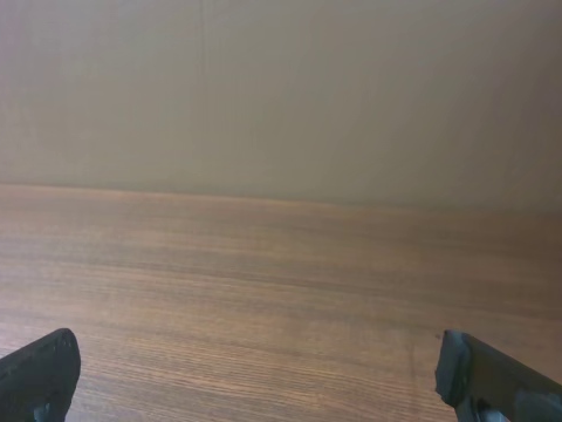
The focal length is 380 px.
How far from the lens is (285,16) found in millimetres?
531

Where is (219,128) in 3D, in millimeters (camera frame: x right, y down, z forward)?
(-101, -135, 616)

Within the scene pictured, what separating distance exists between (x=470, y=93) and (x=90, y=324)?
55.8 centimetres

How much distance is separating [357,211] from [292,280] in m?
0.206

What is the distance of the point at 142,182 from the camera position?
0.679 metres

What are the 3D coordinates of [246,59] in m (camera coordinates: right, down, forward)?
(-0.052, -0.226, 0.563)

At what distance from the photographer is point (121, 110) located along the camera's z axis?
62.7 centimetres

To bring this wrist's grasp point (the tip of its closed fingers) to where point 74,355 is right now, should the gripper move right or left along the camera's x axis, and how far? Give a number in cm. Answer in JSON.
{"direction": "left", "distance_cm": 4.6}

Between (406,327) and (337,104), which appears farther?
(337,104)

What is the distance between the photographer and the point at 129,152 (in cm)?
65.9

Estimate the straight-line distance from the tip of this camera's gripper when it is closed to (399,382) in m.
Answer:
0.257

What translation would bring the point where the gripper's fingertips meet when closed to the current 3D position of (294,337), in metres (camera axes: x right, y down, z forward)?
(0.017, 0.082, 0.258)

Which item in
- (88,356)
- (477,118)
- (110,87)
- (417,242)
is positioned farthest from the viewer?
(110,87)

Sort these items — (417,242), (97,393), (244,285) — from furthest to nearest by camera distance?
(417,242), (244,285), (97,393)

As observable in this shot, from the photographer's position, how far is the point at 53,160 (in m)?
0.688

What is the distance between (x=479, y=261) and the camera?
465 millimetres

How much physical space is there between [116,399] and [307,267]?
0.243 m

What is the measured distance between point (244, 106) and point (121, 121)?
219 mm

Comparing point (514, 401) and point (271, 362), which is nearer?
point (514, 401)

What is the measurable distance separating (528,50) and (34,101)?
2.525 ft

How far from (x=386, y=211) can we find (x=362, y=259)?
14.7 centimetres

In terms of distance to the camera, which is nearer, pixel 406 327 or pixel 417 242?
pixel 406 327

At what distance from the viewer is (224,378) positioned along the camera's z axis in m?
0.310

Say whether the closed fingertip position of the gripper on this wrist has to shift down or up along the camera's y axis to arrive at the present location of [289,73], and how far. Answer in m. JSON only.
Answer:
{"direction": "up", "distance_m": 0.239}

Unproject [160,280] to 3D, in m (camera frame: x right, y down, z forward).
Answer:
(-0.138, 0.080, 0.429)

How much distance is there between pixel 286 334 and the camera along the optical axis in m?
0.355

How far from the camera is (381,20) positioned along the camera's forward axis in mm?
517
